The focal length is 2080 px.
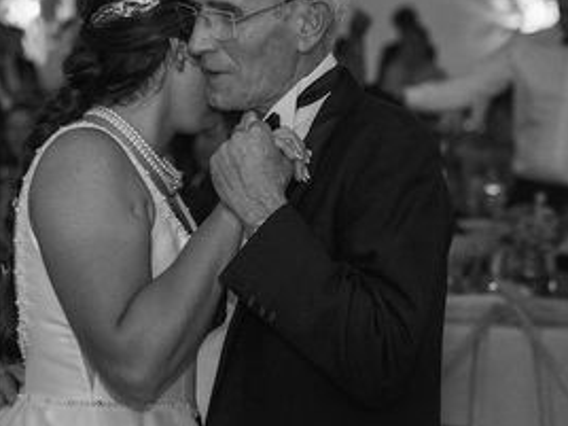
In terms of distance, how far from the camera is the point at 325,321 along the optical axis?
2.19 metres

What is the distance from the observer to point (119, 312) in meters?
2.40

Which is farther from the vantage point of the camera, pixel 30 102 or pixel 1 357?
pixel 30 102

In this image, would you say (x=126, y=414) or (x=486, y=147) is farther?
(x=486, y=147)

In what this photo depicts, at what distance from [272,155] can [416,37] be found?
1169 centimetres

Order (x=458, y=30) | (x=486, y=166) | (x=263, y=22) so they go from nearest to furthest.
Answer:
(x=263, y=22) → (x=486, y=166) → (x=458, y=30)

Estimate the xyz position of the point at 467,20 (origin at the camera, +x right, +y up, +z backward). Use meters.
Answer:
(1.60, 1.69, -18.39)

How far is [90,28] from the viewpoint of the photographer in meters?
2.52

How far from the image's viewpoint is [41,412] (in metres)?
2.57

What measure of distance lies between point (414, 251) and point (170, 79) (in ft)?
1.48

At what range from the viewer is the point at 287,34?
2299 millimetres

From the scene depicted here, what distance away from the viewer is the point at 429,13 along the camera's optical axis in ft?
60.6

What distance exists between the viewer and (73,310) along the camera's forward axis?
244cm

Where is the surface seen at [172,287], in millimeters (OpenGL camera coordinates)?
(-126, -84, -2345)

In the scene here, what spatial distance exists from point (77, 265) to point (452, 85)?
530 cm

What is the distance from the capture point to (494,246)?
6285 millimetres

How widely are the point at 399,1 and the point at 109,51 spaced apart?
16.1 m

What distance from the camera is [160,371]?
2.38 m

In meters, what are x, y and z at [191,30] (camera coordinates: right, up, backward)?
(-0.11, 0.22, -2.48)

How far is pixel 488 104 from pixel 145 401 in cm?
881

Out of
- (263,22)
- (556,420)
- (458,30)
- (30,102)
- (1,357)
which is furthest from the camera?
(458,30)

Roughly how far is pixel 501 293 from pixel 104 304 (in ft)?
9.50

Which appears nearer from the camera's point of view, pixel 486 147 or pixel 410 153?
pixel 410 153
